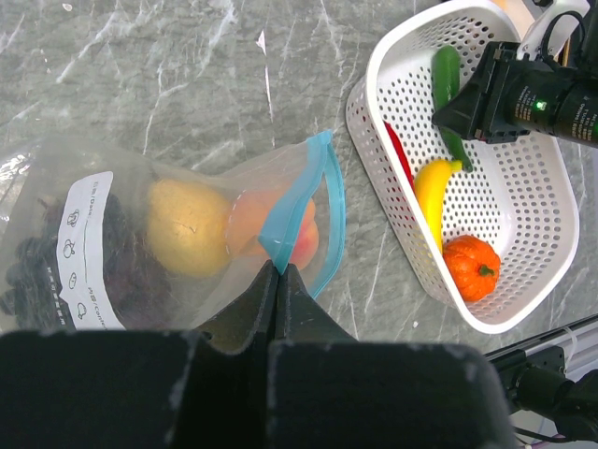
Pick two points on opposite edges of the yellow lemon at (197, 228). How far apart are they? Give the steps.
Real span ~ 6.0 cm
Edge pixels: (147, 227), (226, 229)
Span in the image = sqrt((226 - 147)**2 + (229 - 227)**2) = 79 px
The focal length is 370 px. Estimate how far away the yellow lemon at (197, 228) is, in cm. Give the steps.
Distance = focal length * real span / span in the image = 370 * 6.0 / 79 = 28.1 cm
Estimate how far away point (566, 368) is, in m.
0.610
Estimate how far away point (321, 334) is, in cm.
7.8
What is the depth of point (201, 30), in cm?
36.0
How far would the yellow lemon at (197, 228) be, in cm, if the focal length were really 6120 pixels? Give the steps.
Distance = focal length * real span / span in the image = 6120 * 6.0 / 79 = 464.8 cm
